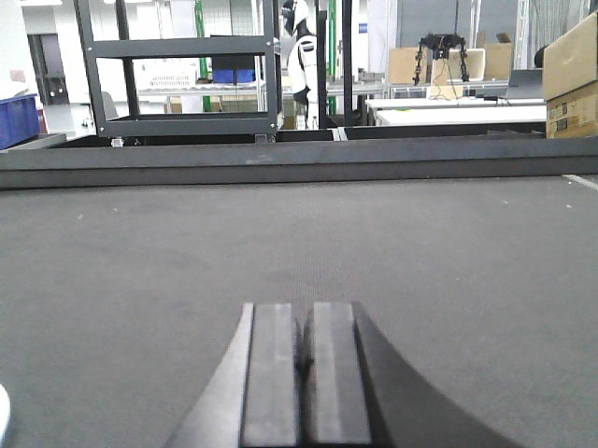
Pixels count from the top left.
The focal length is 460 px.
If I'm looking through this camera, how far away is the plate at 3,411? around 350 mm
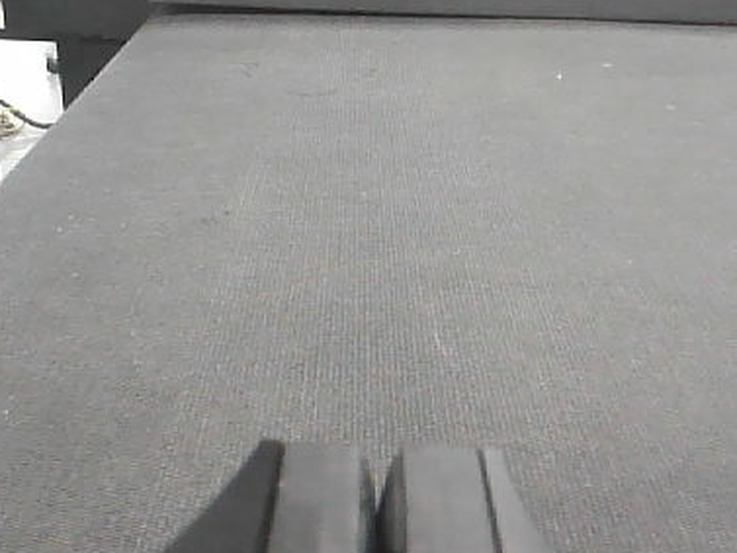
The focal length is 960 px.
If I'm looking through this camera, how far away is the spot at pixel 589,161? around 611 mm
